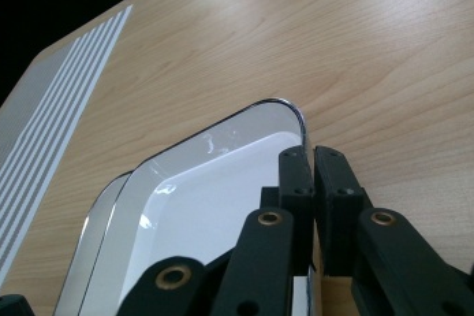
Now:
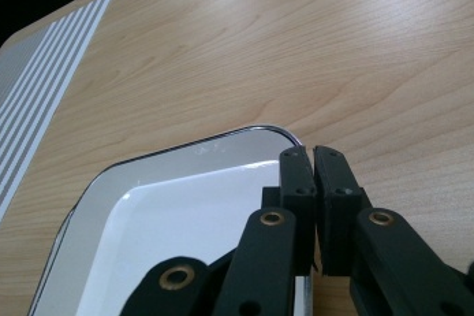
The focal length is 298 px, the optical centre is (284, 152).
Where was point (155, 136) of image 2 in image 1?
[171, 131]
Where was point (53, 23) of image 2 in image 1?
[77, 39]
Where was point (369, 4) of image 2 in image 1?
[364, 1]
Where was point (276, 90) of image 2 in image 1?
[281, 83]
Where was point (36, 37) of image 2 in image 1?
[62, 53]
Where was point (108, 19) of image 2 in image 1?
[127, 32]
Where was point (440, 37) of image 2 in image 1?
[428, 25]
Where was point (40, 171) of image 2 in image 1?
[68, 169]
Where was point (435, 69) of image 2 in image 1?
[423, 53]
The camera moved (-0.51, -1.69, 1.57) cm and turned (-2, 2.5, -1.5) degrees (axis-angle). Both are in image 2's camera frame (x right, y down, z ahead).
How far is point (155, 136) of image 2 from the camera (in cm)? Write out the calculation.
Match in image 1: (171, 131)
Lens distortion: small
Without the rotation = (171, 131) rotated by (2, -2.5, 1.5) degrees = (156, 117)
Parallax in y = 117 - 136 = -19 px
Pixels from centre = 117 - 152 = -35 px
Depth = (focal length × move down - pixels from centre × move ahead) / parallax = (298 × (-1.69) - (-35) × 1.57) / (-19) = (-503.62 - (-54.95)) / (-19) = -448.67 / (-19) = 23.6 cm
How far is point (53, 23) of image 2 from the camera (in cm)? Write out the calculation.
Match in image 1: (77, 39)
Lens distortion: small
Without the rotation = (77, 39) rotated by (2, -2.5, 1.5) degrees = (57, 17)
Parallax in y = 17 - 23 = -6 px, too small to triangulate
Depth by eye ≈ 49.2 cm
